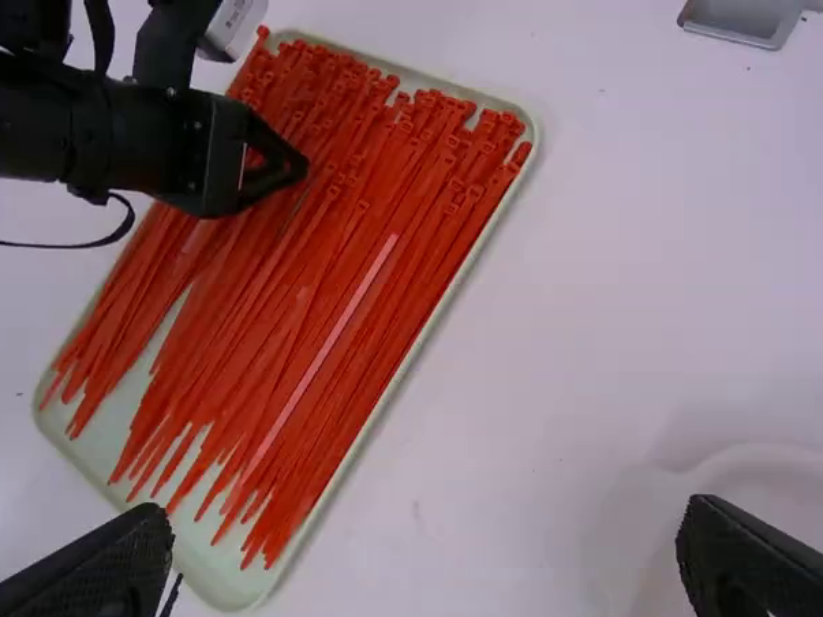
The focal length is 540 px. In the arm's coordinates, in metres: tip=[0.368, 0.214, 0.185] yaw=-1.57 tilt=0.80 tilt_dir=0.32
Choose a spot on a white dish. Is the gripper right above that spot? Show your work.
White dish: at (763, 466)
Where the gripper would land: (550, 506)
Offset right in the image ~ 0.098 m
Offset up in the image ~ 0.018 m
Image right, in the arm's axes = (cos(yaw), sin(yaw)) = (cos(-1.57), sin(-1.57)) = (0.001, -1.000)
Image up, in the arm's axes = (-sin(yaw), cos(yaw)) = (1.000, 0.001)
Move = offset right * image right + offset up * image up = 0.098 * (0.001, -1.000) + 0.018 * (1.000, 0.001) = (0.018, -0.098) m
Target = tip + move = (0.368, 0.214) + (0.018, -0.098) = (0.386, 0.116) m
Distance to move = sqrt(0.018**2 + (-0.098)**2) = 0.100 m
Lined up (within 0.02 m)? 0.100 >= 0.02, so no
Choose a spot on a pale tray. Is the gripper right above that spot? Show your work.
Pale tray: at (232, 580)
Where the gripper would land: (550, 506)
Offset right in the image ~ -0.200 m
Offset up in the image ~ -0.046 m
Image right, in the arm's axes = (cos(yaw), sin(yaw)) = (cos(-1.57), sin(-1.57)) = (0.001, -1.000)
Image up, in the arm's axes = (-sin(yaw), cos(yaw)) = (1.000, 0.001)
Move = offset right * image right + offset up * image up = -0.200 * (0.001, -1.000) + (-0.046) * (1.000, 0.001) = (-0.046, 0.200) m
Target = tip + move = (0.368, 0.214) + (-0.046, 0.200) = (0.322, 0.414) m
Distance to move = sqrt((-0.046)**2 + 0.200**2) = 0.205 m
Lined up (within 0.02 m)? 0.205 >= 0.02, so no
